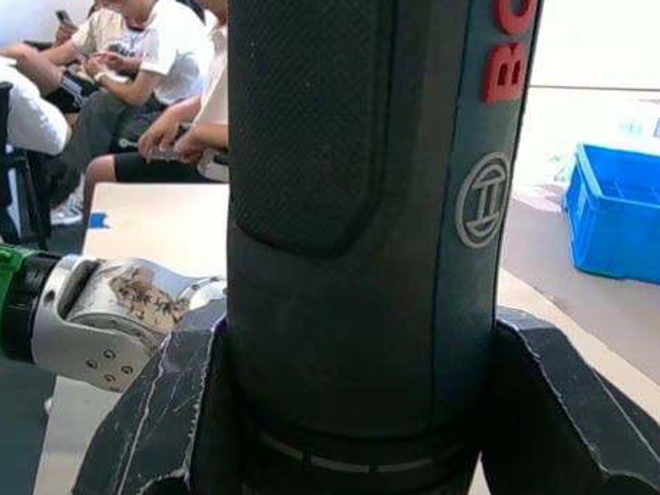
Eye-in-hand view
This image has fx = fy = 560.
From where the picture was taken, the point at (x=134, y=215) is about 63.4 cm away.
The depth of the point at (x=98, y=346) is 25.2 cm.
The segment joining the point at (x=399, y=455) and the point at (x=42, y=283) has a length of 23.3 cm.
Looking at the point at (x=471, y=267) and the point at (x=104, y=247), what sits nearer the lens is the point at (x=471, y=267).
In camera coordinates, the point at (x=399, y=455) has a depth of 7.0 cm.
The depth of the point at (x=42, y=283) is 25.5 cm.
